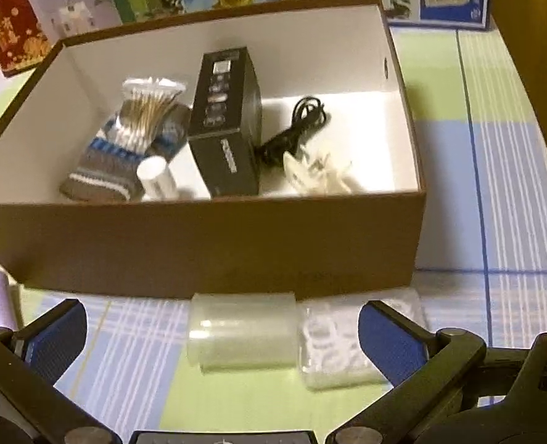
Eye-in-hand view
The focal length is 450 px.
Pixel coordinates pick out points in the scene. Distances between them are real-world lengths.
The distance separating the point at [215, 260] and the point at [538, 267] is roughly 0.247 m.
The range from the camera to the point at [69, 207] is 0.267 m.
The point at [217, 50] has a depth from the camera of 0.438 m.
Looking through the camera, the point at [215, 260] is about 0.297 m away.
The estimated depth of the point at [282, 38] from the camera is 0.422 m.
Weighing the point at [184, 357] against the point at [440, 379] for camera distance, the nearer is the point at [440, 379].
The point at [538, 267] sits 0.318 m from the camera.
